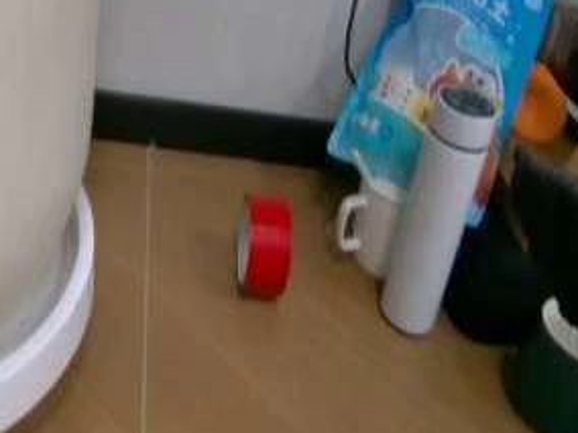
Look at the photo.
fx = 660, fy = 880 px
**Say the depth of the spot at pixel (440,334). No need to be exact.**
845 mm.

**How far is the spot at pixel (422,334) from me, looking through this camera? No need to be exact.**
834 mm.

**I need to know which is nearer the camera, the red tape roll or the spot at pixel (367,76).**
The red tape roll.

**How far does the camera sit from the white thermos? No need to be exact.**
763 mm.

